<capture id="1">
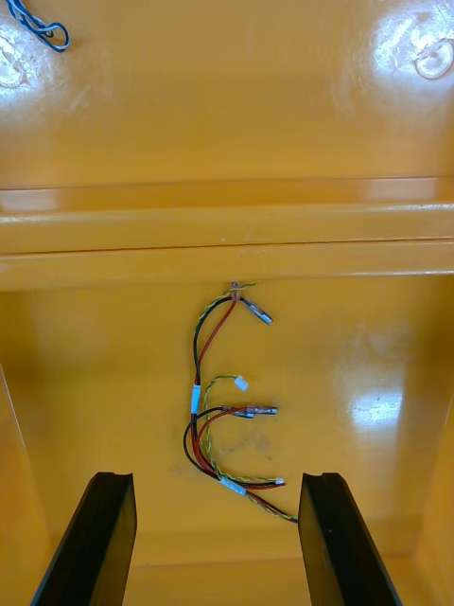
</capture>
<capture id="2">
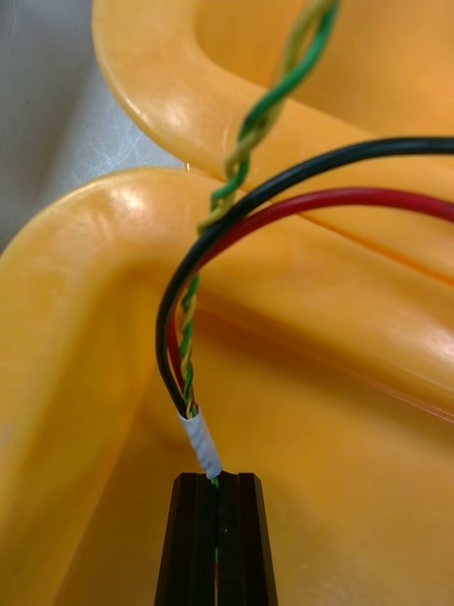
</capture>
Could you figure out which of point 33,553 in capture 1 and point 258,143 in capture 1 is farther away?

My answer is point 33,553 in capture 1.

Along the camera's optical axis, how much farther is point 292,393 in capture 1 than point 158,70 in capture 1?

That's about 7cm.

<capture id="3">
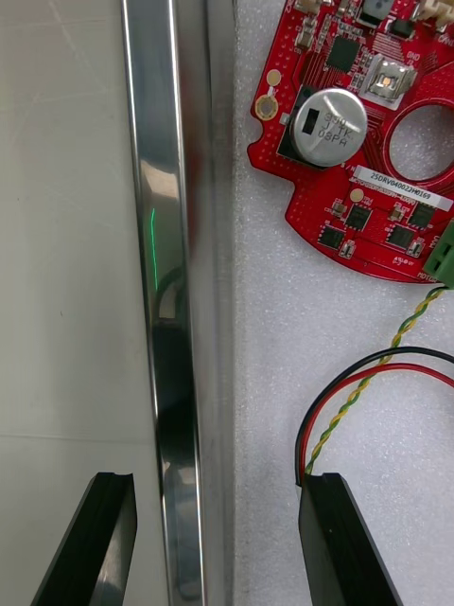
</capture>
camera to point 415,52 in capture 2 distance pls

Roughly 12cm from the viewpoint.

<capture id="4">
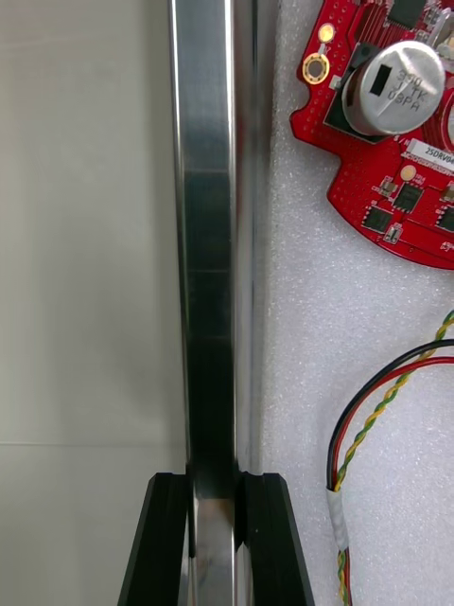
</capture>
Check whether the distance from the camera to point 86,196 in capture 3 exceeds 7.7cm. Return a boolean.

True

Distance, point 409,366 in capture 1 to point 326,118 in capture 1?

approx 16cm

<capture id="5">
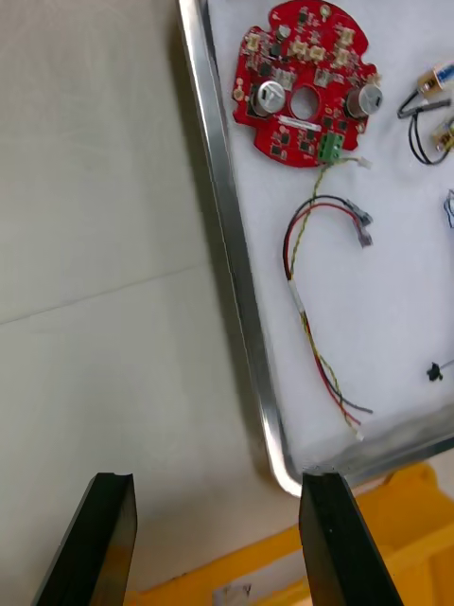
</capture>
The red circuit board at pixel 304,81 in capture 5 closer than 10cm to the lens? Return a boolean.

False

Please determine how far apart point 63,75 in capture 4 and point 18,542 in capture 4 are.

The distance is about 15cm.

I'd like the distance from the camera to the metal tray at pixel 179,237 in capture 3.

9cm.

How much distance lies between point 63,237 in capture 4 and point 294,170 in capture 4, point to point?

Roughly 7cm.

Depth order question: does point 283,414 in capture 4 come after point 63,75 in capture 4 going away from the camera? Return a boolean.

True

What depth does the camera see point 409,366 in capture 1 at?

It's about 24cm away.

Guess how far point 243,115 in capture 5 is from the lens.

Approximately 22cm.

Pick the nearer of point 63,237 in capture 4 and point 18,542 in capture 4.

Point 63,237 in capture 4 is nearer the lens.

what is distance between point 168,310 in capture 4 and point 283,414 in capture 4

Looks like 5cm.

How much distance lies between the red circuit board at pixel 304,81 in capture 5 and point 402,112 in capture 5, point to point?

They're about 8cm apart.

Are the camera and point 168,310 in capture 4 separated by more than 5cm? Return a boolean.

True

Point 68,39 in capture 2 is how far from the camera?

Approximately 13cm.

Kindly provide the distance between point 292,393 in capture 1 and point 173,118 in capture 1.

~18cm

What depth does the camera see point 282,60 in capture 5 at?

About 21cm.

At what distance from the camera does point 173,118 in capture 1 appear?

Looks like 18cm.

